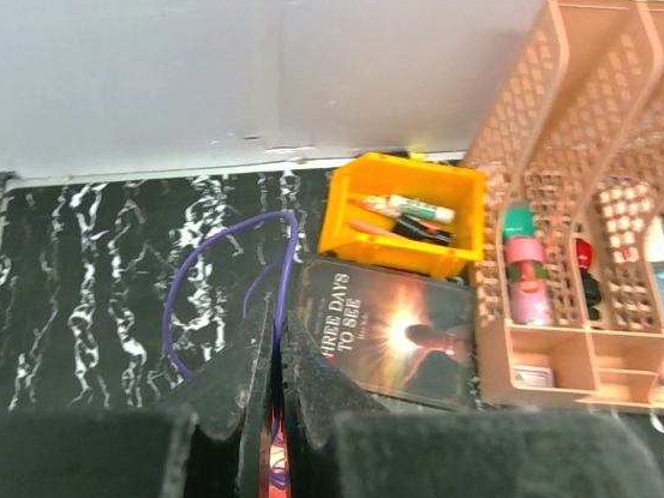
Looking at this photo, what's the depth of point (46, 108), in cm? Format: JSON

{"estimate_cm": 57.8}

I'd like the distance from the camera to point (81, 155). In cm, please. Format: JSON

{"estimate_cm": 65.9}

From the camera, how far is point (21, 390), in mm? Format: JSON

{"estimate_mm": 548}

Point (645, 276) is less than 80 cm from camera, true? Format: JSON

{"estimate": true}

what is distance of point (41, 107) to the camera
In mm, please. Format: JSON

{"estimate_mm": 577}

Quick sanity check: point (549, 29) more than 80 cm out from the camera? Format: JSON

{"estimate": false}

